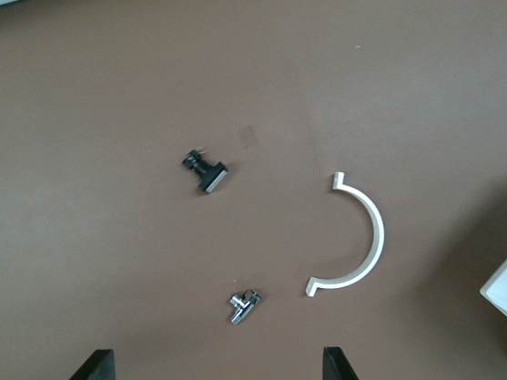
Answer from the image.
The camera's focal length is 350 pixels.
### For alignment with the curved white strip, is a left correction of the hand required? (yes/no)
no

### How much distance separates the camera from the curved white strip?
about 54.4 centimeters

